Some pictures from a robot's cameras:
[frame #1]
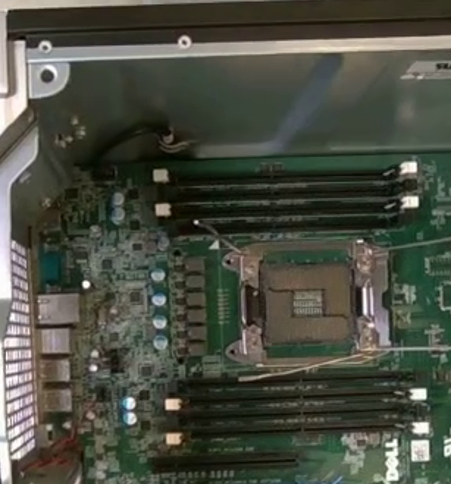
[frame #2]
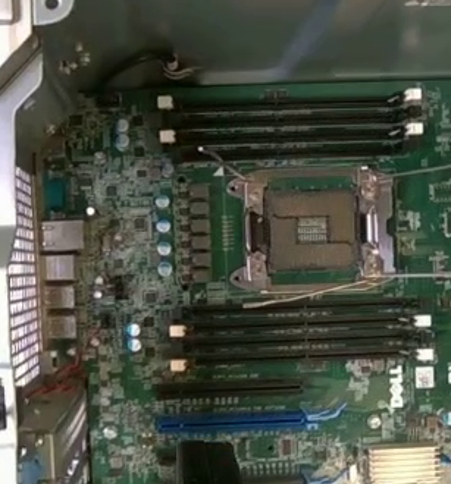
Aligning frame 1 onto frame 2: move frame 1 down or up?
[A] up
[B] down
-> A
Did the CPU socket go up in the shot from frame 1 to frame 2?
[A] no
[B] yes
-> B
